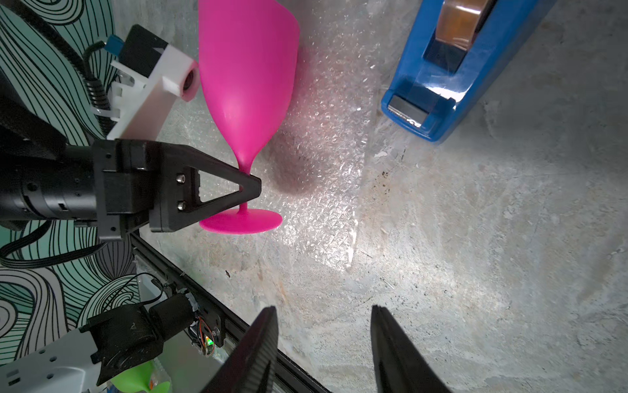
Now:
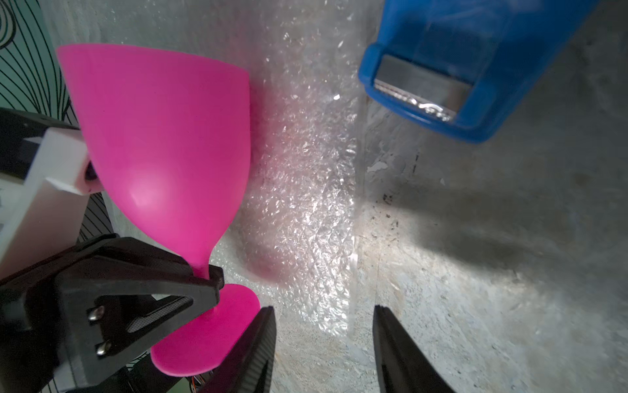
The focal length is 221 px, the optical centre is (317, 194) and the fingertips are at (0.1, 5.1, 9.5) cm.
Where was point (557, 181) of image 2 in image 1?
[471, 168]
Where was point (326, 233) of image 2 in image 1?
[340, 195]
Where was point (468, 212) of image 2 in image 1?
[429, 184]
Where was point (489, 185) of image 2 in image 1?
[440, 169]
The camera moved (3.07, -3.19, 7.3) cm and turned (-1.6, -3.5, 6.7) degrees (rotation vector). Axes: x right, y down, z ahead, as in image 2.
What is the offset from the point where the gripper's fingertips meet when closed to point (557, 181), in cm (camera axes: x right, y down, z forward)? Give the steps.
In image 1: (471, 168)
Lens distortion: small
Without the rotation = (471, 168) rotated by (1.6, 3.5, -6.7) degrees = (488, 141)
Parallax in x = 488 - 557 = -69 px
Pixels from centre = 488 - 317 = 171 px
Depth = (focal length * move right - pixels from centre * move ahead) / parallax = (221 * 3.07 - 171 * 7.3) / (-69) = (678.47 - 1248.3) / (-69) = -569.83 / (-69) = 8.3 cm
Right of the camera = (x - centre x) * depth / focal length = (557 - 317) * 8.3 / 221 = 9.0 cm
Down from the camera = (y - centre y) * depth / focal length = (181 - 194) * 8.3 / 221 = -0.5 cm
Offset = (right, down, depth) - fingertips = (9.0, -0.5, 8.3) - (0.1, 5.1, 9.5) = (8.9, -5.6, -1.2) cm
Is that point where the fingertips would close? no
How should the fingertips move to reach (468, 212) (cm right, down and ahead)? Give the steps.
In image 1: (429, 184)
Lens distortion: small
Without the rotation = (429, 184) rotated by (1.6, 3.5, -6.7) degrees = (444, 163)
Parallax in y = 163 - 212 = -49 px
Pixels from centre = 163 - 194 = -31 px
Depth = (focal length * move down - pixels from centre * move ahead) / parallax = (221 * (-3.19) - (-31) * 7.3) / (-49) = (-704.99 - (-226.3)) / (-49) = -478.69 / (-49) = 9.8 cm
Right of the camera = (x - centre x) * depth / focal length = (468 - 317) * 9.8 / 221 = 6.7 cm
Down from the camera = (y - centre y) * depth / focal length = (212 - 194) * 9.8 / 221 = 0.8 cm
Offset = (right, down, depth) - fingertips = (6.7, 0.8, 9.8) - (0.1, 5.1, 9.5) = (6.6, -4.3, 0.3) cm
Is that point where the fingertips would close? no
